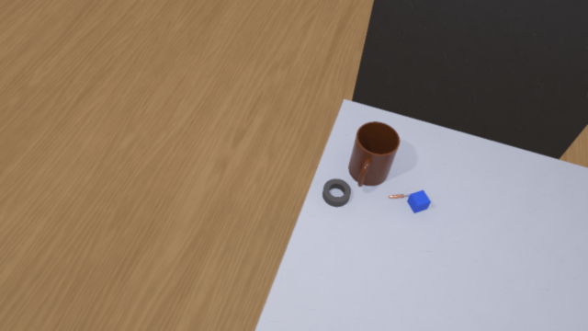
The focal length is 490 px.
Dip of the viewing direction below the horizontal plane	54°
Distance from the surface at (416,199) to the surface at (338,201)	152mm
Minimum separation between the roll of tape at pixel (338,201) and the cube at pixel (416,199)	115mm
